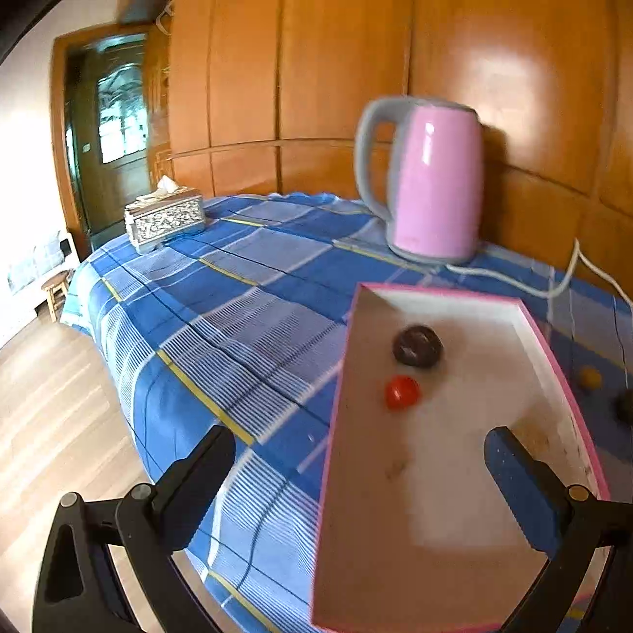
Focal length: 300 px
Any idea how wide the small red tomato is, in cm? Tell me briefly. Close to 2.6 centimeters.
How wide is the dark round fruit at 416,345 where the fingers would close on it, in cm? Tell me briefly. Probably around 4.3 centimeters.
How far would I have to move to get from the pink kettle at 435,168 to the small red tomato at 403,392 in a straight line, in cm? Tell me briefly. I'd say 29.9 centimeters.
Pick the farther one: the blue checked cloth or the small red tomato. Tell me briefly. The blue checked cloth is further.
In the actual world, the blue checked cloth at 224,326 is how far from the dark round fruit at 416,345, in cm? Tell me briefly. approx 20.0 centimeters
